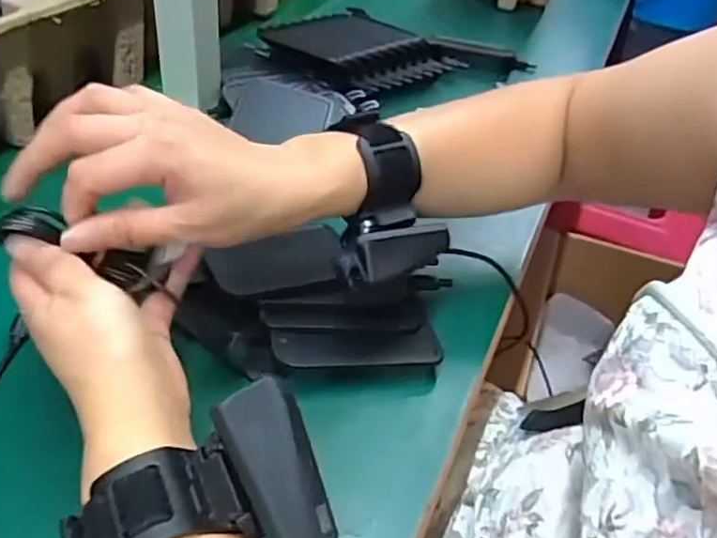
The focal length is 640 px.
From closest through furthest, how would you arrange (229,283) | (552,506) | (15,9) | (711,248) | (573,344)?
1. (711,248)
2. (552,506)
3. (229,283)
4. (15,9)
5. (573,344)

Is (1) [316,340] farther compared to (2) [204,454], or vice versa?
(1) [316,340]

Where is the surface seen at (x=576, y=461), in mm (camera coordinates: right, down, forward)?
(119, 105, 355)

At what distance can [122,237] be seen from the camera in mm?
304

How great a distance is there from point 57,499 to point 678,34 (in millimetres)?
1300

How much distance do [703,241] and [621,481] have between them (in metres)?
0.109

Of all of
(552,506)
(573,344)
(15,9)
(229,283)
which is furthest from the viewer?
(573,344)

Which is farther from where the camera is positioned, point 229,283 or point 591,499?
point 229,283

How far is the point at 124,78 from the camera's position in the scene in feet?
1.939

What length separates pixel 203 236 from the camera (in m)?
0.311

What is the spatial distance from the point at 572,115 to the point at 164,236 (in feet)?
0.793

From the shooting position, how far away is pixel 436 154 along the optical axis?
364mm

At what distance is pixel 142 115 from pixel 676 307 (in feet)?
0.833

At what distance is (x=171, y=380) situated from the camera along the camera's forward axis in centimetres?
28.6

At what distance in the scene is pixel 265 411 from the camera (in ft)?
0.851

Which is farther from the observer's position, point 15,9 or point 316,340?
point 15,9

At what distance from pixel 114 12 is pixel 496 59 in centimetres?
39.7

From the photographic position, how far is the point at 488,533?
0.366 metres

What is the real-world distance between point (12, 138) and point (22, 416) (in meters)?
0.271

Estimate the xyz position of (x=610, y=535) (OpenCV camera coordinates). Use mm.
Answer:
(94, 100, 243)

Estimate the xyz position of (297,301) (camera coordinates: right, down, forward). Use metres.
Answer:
(-0.038, 0.019, 0.384)

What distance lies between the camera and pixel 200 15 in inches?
21.98

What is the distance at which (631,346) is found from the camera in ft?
0.899
